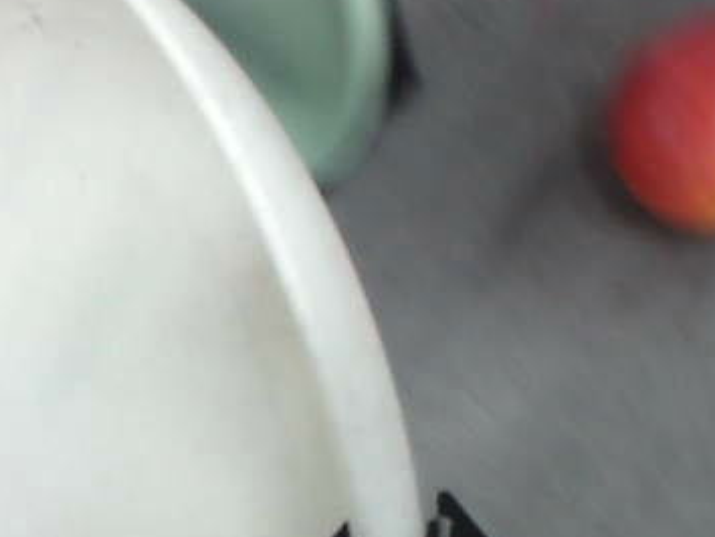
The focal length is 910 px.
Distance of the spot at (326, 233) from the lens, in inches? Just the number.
3.9

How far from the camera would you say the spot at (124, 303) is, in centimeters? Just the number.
16.8

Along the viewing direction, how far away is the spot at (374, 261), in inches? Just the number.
15.8

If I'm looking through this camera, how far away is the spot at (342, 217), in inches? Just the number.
16.3

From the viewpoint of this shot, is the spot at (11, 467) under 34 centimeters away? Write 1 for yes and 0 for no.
1

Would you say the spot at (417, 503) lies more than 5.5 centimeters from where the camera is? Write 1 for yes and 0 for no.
1

